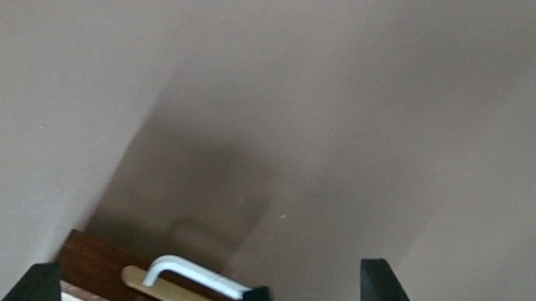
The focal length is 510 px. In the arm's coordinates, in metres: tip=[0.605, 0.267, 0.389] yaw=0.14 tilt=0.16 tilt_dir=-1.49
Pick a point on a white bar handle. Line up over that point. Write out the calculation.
White bar handle: pixel (204, 276)
Going straight down, the gripper lands at: (235, 41)
Error right in the image: about -0.028 m
Error up in the image: about -0.186 m
Image right, in the arm's axes = (cos(yaw), sin(yaw)) = (cos(0.14), sin(0.14)) = (0.990, 0.140)
Image up, in the arm's axes = (-sin(yaw), cos(yaw)) = (-0.140, 0.990)
Move = error right * image right + error up * image up = -0.028 * (0.990, 0.140) + (-0.186) * (-0.140, 0.990) = (-0.002, -0.188) m
Target = tip + move = (0.605, 0.267) + (-0.002, -0.188) = (0.603, 0.079) m
Length of the move = sqrt((-0.002)^2 + (-0.188)^2) = 0.188 m
Lined up to begin with (within 0.02 m)? 0.188 >= 0.02, so no
